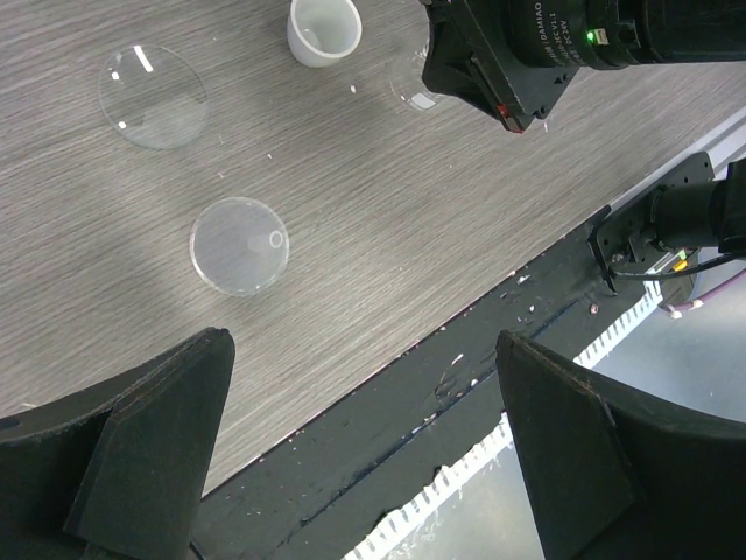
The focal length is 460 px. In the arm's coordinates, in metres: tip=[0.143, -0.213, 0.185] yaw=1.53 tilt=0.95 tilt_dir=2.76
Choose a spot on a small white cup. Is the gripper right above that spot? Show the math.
Small white cup: pixel (324, 28)
Going straight down, the gripper lands at: (256, 309)
Error right in the image ≈ 0.039 m
Error up in the image ≈ 0.187 m
Image right, in the arm's axes = (cos(yaw), sin(yaw)) = (cos(1.53), sin(1.53)) = (0.041, 0.999)
Image up, in the arm's axes = (-sin(yaw), cos(yaw)) = (-0.999, 0.041)
Move = error right · image right + error up · image up = 0.039 · (0.041, 0.999) + 0.187 · (-0.999, 0.041) = (-0.185, 0.047) m
Target = tip + move = (0.143, -0.213) + (-0.185, 0.047) = (-0.042, -0.166) m
Distance to move = √((-0.185)² + 0.047²) = 0.191 m
Lined up (within 0.02 m)? 0.191 ≥ 0.02, so no
